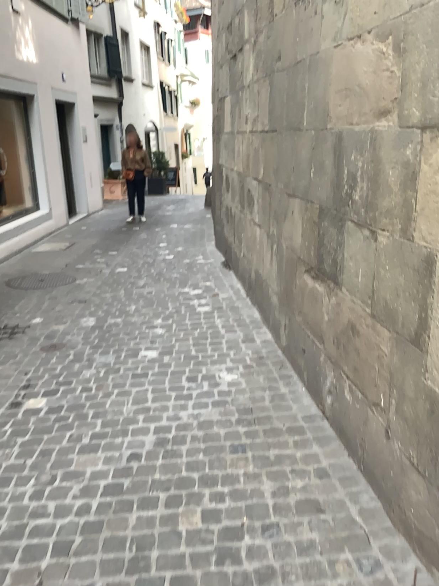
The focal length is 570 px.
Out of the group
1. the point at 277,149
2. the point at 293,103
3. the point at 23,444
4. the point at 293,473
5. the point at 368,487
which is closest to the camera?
the point at 368,487

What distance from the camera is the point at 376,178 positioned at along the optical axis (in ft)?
6.94

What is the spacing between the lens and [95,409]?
3.12 m

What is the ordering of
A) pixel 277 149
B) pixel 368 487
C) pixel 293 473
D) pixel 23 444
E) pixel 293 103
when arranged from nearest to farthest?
pixel 368 487 → pixel 293 473 → pixel 23 444 → pixel 293 103 → pixel 277 149

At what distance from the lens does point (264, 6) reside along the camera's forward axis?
3833 mm

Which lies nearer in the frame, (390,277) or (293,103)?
(390,277)

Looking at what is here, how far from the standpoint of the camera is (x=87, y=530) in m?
2.17

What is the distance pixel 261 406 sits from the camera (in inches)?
119

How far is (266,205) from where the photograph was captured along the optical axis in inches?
157

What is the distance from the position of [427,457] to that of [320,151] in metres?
1.53

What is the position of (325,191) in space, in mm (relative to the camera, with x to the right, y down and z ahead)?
(502, -477, 2716)

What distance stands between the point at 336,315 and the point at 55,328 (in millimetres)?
2599

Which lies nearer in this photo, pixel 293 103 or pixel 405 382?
pixel 405 382

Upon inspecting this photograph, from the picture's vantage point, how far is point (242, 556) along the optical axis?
1981 millimetres

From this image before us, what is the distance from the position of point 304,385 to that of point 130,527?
1.35 metres

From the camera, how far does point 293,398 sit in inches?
122

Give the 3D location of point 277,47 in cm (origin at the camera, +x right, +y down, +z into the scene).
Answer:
(35, -148, 344)

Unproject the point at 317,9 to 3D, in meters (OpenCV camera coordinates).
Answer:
(0.47, -1.34, 2.71)

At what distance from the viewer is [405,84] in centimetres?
183

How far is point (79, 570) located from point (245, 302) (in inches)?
122

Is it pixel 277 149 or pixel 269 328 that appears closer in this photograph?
pixel 277 149

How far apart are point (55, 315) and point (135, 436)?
89.7 inches

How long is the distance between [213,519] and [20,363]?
7.09 ft
